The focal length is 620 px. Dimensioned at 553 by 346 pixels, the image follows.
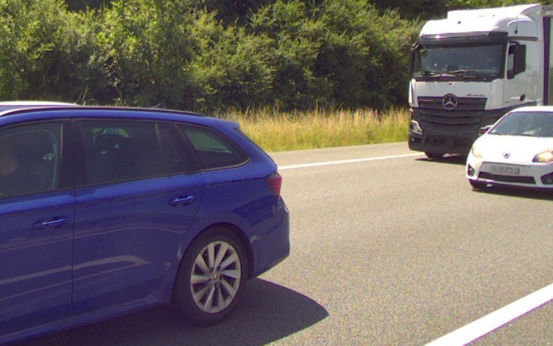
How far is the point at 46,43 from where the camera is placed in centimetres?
1908

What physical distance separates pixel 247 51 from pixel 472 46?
8.89 metres

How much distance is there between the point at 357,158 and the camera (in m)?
17.0

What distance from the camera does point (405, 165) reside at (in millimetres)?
15619

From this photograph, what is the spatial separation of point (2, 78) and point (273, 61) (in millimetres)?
12306

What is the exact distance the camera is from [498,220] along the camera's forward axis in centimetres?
883

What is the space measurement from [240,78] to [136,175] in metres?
20.1

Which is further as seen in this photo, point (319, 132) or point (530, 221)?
point (319, 132)

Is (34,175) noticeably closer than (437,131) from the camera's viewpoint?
Yes

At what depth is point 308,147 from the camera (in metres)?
20.7

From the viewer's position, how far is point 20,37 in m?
18.1

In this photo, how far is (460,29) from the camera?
16.7 meters

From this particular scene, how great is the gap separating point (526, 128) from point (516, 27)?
3.99m

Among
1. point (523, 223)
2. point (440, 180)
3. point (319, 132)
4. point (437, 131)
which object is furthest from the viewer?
point (319, 132)

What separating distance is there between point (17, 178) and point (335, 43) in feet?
82.5

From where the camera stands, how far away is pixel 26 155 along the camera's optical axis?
381 centimetres

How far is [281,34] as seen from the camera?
88.0ft

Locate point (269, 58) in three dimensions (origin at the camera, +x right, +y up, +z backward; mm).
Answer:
(-310, 4637, -26339)

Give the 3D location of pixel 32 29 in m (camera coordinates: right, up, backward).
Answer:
(-7.39, 4.17, -17.85)

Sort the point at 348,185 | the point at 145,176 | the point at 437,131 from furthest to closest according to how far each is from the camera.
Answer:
1. the point at 437,131
2. the point at 348,185
3. the point at 145,176

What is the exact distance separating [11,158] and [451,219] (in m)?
6.07

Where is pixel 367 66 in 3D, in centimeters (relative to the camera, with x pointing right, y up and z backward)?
(421, 490, -3066)

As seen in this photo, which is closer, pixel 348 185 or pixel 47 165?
pixel 47 165
